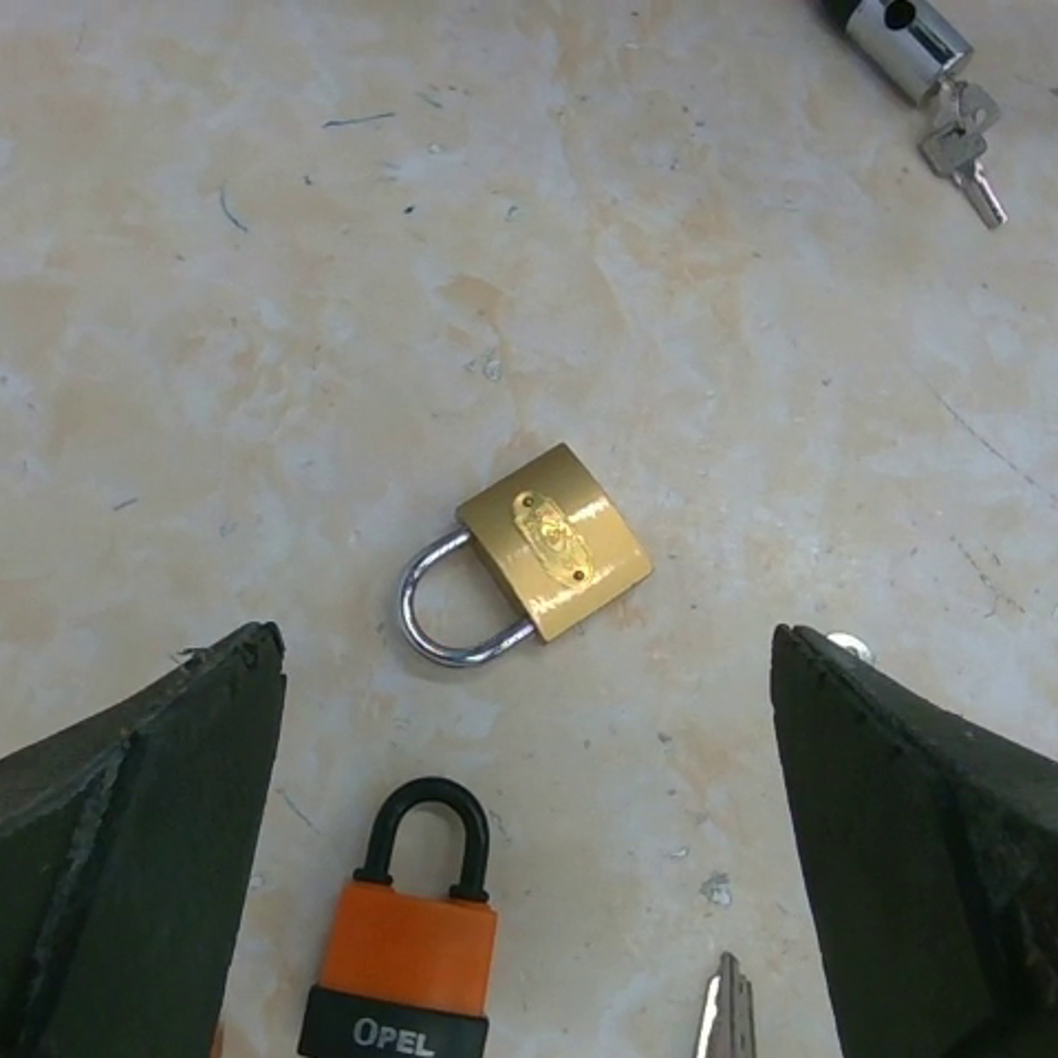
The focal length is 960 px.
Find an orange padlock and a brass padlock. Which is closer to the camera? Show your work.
Orange padlock: at (411, 948), depth ≈ 24.1 cm
Brass padlock: at (534, 552), depth ≈ 27.5 cm
Depths: 24.1 < 27.5
Closer: orange padlock
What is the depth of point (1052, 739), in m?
0.291
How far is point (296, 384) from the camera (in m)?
0.300
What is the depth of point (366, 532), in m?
0.289
